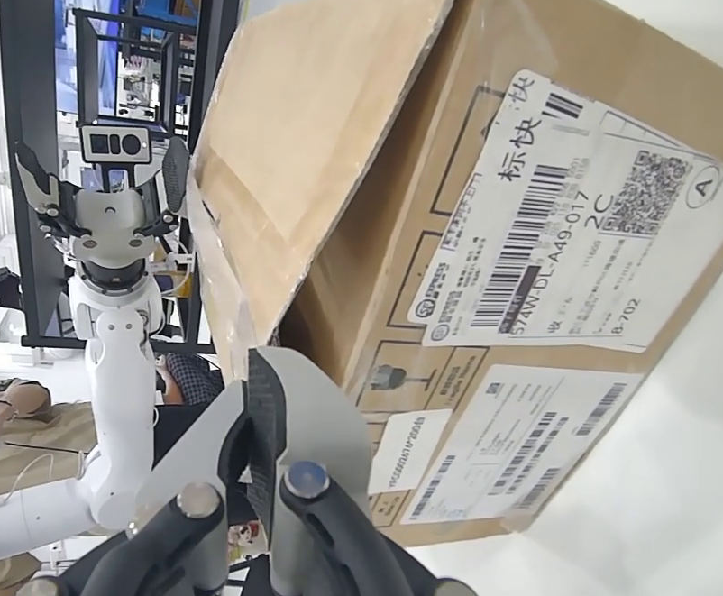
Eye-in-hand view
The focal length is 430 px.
[request] What's the as-the-crow-flies distance from point (482, 68) to point (421, 31) in metres?
[reply] ~0.018 m
[request] Tell me the distance from the camera to point (255, 304). Give it in metres.
[reply] ~0.169 m
[request] What is the depth value of point (587, 113) in metres?
[reply] ~0.142 m
[request] Camera-wise, point (421, 31) or point (470, 480), which is closer?
[reply] point (421, 31)
